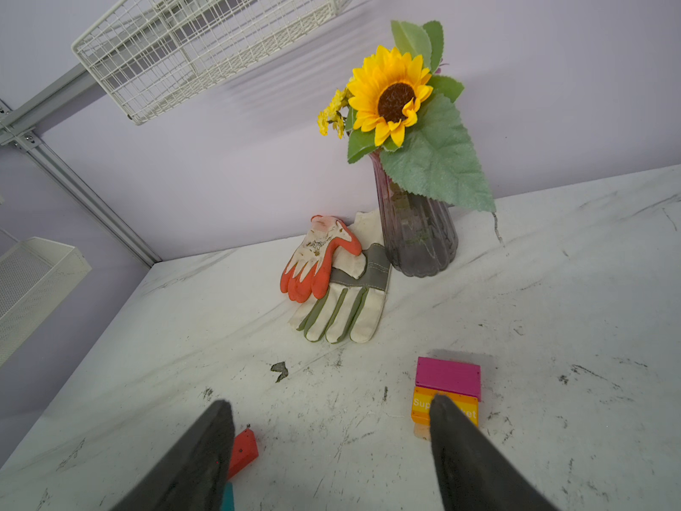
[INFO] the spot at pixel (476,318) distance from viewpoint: 357 millimetres.
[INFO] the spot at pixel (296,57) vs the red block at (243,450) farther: The spot at pixel (296,57).
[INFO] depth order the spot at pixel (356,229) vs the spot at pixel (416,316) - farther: The spot at pixel (356,229).
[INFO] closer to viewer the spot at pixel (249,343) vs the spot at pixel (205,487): The spot at pixel (205,487).
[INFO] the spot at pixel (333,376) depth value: 373 millimetres.
